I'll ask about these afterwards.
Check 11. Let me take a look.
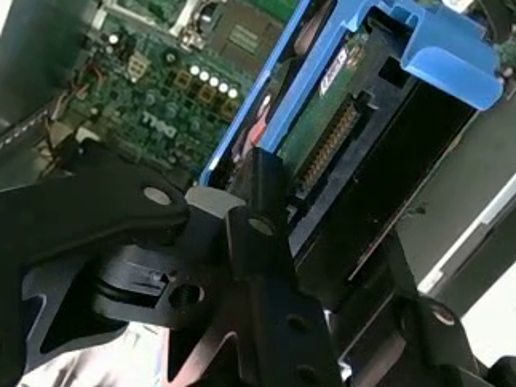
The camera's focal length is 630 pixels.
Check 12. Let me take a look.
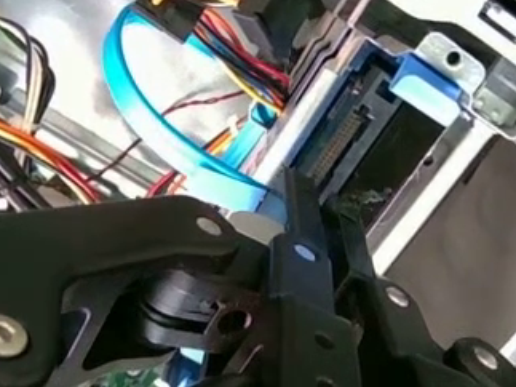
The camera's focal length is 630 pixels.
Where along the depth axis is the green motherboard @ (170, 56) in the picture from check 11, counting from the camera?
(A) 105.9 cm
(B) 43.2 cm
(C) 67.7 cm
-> B
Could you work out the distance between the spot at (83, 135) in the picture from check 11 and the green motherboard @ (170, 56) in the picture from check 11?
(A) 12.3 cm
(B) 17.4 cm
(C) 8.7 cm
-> C
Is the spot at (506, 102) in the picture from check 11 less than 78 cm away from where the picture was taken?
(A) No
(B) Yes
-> B
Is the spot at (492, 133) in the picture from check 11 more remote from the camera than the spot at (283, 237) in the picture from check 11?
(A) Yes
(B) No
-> A
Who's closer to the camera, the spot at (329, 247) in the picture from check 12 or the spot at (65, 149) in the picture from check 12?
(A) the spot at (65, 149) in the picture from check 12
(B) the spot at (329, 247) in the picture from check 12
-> B
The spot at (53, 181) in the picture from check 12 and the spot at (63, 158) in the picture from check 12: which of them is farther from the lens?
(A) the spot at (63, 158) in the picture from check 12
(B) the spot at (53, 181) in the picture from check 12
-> B
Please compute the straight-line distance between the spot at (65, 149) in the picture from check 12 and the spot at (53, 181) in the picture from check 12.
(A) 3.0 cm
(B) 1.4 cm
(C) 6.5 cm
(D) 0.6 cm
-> A
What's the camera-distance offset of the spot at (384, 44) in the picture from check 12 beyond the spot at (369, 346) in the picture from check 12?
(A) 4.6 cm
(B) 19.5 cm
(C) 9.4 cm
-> A
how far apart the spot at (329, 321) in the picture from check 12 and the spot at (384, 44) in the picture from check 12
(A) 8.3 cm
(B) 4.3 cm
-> A
